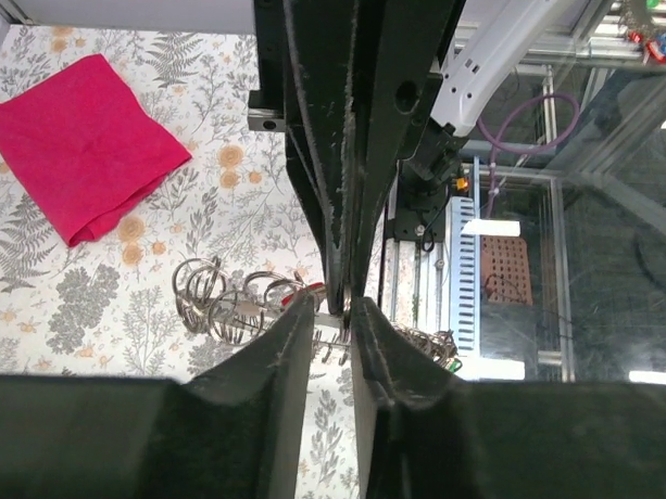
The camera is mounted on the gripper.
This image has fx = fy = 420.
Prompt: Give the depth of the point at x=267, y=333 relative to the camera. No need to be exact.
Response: 11 cm

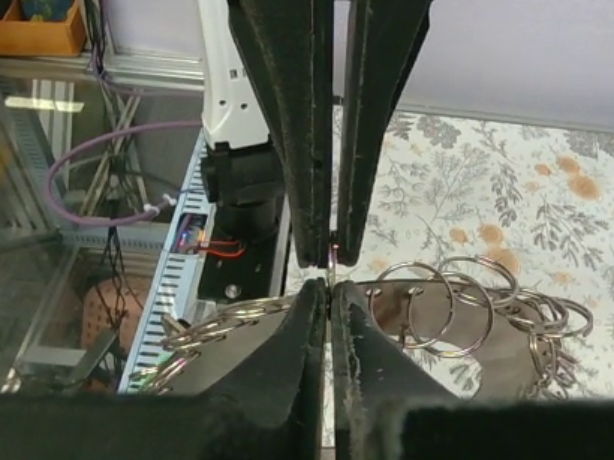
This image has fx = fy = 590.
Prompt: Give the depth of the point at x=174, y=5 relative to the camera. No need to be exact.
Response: 79 cm

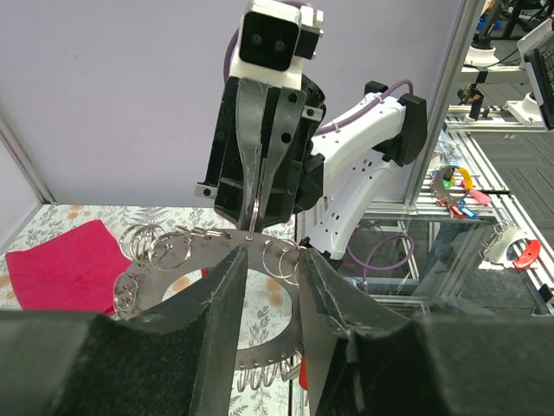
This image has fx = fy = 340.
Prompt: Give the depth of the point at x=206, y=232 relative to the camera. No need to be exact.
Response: 18 cm

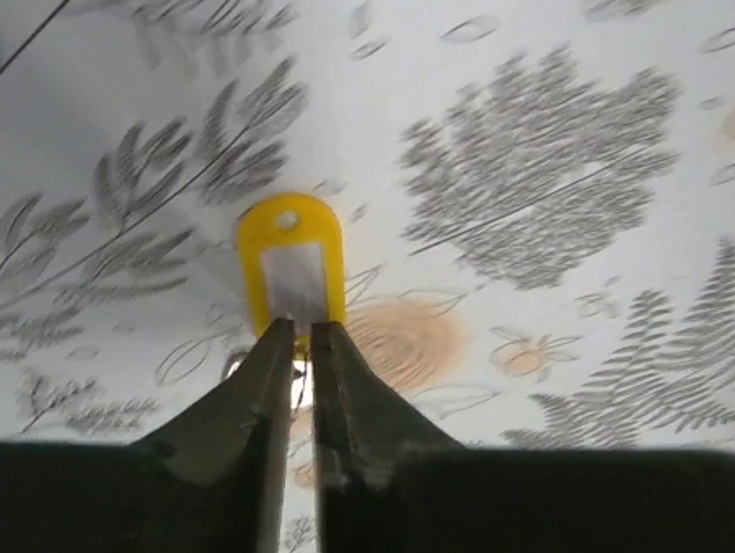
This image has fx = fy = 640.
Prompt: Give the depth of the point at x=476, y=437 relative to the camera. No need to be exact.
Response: 20 cm

